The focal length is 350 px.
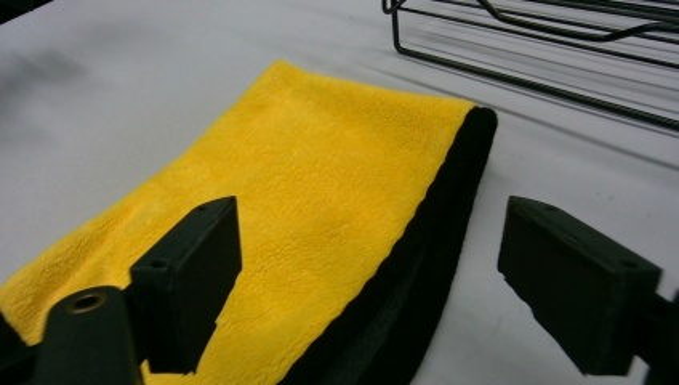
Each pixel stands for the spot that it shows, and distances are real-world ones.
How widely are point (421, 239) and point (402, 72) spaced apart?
0.135m

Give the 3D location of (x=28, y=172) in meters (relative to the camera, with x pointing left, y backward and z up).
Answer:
(0.216, -0.240, 0.014)

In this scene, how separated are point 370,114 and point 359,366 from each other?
0.404 feet

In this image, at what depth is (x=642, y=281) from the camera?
6.0 centimetres

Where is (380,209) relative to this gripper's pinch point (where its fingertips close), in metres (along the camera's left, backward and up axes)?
(-0.010, -0.049, -0.001)

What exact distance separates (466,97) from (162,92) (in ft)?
0.745

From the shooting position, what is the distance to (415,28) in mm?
270

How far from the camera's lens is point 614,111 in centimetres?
18.7

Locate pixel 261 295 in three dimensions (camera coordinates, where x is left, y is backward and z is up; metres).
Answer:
(0.033, -0.148, -0.044)

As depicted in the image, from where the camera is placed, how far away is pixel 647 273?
60 millimetres

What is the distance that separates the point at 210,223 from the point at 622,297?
0.270 ft

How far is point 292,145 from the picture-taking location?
19.3cm

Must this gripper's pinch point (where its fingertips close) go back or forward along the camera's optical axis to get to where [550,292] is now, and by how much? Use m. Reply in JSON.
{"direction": "back", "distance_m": 0.035}

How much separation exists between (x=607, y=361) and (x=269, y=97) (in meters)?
0.203

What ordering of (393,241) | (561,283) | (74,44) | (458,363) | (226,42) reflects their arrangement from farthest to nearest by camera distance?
1. (74,44)
2. (226,42)
3. (393,241)
4. (458,363)
5. (561,283)

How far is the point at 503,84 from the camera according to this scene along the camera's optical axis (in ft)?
0.704

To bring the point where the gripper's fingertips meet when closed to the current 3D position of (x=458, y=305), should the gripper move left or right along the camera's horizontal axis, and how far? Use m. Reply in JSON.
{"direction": "right", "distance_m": 0.040}

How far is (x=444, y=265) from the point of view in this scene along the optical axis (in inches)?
5.83

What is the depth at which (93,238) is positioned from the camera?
177 millimetres

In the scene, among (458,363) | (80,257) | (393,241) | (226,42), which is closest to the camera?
(458,363)

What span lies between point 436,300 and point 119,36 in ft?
1.291

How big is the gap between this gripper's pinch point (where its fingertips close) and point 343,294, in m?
0.048

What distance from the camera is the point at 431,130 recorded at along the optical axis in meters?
0.170

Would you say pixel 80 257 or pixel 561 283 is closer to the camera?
pixel 561 283

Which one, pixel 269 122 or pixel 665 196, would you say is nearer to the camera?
pixel 665 196

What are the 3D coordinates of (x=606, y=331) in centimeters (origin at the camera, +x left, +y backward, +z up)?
(-4.9, -6.4, -2.6)

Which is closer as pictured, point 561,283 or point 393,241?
point 561,283
